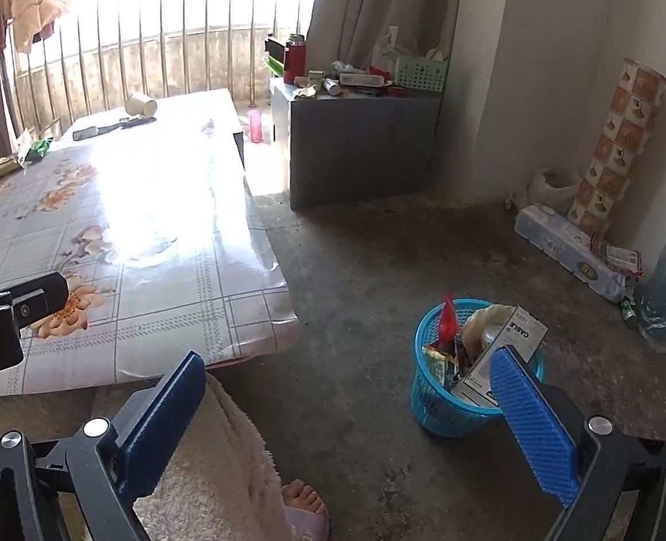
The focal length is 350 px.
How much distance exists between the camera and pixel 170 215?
381mm

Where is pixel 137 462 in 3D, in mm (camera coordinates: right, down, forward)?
(-46, 45, 65)

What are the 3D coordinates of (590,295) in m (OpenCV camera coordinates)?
(0.905, 0.099, 0.999)

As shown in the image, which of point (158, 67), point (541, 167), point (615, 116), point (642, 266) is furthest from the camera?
point (158, 67)

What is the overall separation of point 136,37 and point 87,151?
184.6cm

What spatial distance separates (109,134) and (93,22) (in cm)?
187.4

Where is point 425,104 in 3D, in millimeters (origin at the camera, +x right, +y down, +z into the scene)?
(328, -594, 1130)

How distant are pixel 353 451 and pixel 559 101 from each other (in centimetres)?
146.2

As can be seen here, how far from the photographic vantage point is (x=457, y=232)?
3.996 ft

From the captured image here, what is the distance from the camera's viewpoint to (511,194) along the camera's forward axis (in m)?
1.391

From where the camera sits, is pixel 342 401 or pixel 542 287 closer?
pixel 342 401

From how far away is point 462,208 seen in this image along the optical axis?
1.345 metres

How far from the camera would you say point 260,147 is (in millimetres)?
1664

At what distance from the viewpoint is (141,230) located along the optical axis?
1.177 ft

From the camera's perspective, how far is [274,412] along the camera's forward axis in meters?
0.705

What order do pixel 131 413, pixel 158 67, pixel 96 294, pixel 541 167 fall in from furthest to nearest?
pixel 158 67 → pixel 541 167 → pixel 96 294 → pixel 131 413

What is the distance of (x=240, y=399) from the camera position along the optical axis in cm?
72.0

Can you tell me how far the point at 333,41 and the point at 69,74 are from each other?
6.235 ft

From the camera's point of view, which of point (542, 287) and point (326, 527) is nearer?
point (326, 527)

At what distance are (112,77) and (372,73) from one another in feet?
6.021

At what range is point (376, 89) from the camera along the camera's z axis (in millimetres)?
1118

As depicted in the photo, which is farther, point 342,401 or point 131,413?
point 342,401

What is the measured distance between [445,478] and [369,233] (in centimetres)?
81.0
